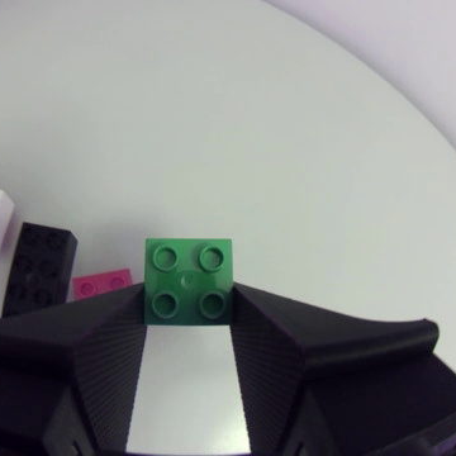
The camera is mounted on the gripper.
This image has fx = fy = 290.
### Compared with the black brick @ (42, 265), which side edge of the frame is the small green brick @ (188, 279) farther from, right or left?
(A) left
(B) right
(A)

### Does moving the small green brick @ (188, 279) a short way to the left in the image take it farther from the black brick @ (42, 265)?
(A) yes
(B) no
(B)

